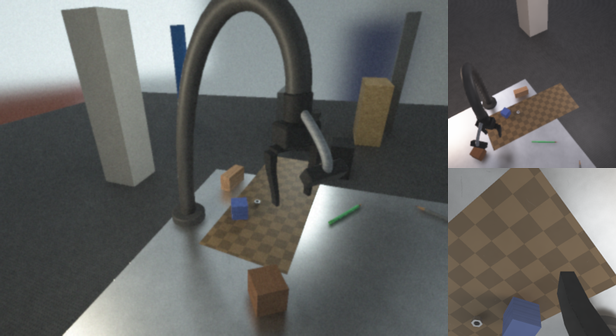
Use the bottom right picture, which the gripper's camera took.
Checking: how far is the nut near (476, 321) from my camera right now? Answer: Maybe 35.3 cm.
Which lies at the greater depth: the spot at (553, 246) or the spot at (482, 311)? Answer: The spot at (482, 311) is farther.
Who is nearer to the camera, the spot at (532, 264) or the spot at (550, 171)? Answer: Closer: the spot at (550, 171)
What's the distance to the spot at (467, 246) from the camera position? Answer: 27.6 cm from the camera.
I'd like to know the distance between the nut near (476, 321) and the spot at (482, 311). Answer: My estimate is 2.5 cm.
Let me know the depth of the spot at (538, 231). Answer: It's roughly 27.1 cm from the lens.
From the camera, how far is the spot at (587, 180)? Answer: Estimated at 24.2 cm.
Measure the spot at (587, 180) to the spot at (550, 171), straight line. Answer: That's roughly 4.0 cm.
